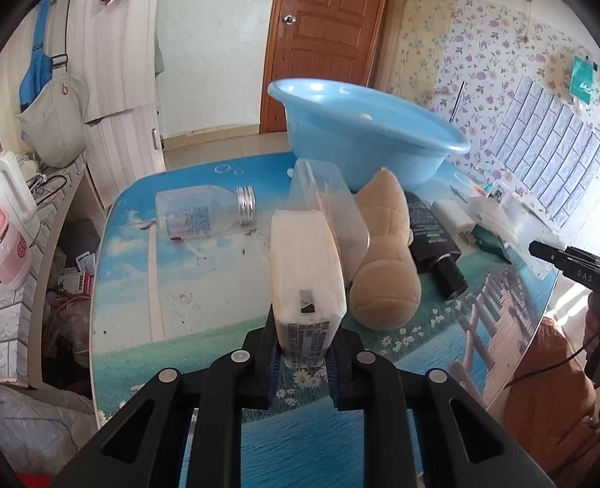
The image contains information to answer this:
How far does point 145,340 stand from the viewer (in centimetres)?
12.0

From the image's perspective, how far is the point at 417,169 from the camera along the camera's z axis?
0.679ft

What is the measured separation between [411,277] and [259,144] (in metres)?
1.549

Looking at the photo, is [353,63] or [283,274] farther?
[353,63]

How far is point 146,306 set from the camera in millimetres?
136

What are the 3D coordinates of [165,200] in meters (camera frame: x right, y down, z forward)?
(-0.102, -0.034, 0.161)

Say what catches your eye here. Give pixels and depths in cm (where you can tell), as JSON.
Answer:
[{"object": "cream tissue pack", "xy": [303, 268], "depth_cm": 7.2}, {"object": "light blue basin", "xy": [361, 133], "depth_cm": 17.6}, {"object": "beige plush toy", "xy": [384, 256], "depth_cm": 13.3}, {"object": "black tube", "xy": [436, 244], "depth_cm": 17.7}, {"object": "clear bottle", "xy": [200, 216]}]

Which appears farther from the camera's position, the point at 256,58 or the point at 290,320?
the point at 256,58

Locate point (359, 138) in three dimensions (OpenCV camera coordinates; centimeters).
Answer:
(5.0, -8.9, 18.4)

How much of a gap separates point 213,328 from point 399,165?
0.203 metres

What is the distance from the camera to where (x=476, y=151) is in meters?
1.100

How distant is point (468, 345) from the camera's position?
13.9 cm

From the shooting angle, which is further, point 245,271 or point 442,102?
point 442,102

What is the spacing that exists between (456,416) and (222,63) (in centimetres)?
165.6

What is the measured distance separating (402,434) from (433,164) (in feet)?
0.784

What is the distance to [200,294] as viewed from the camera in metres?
0.150

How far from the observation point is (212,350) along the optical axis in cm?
12.5

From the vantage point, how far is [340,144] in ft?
0.661
